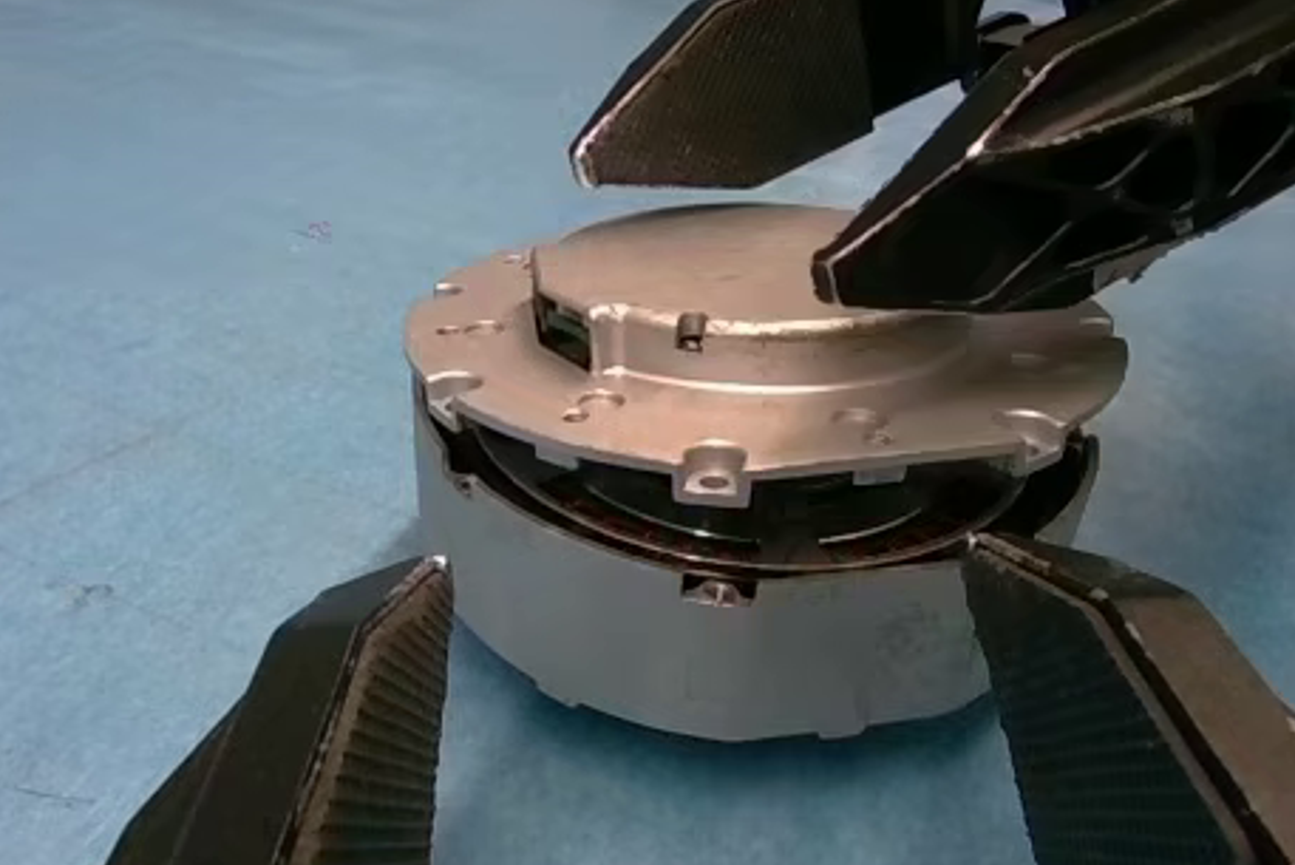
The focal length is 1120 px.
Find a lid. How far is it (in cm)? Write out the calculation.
Pixel: (775, 355)
Edges: (409, 354), (1123, 354)
Apparent size = 1123 - 409 = 714 px
Physical size: about 9.2 cm
Depth = focal length * physical size / apparent size = 1120 * 9.2 / 714 = 14.4 cm
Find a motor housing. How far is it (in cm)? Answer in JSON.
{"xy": [763, 594], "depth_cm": 12.2}
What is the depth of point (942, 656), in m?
0.13
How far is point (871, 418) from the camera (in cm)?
12.8
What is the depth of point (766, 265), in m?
0.15
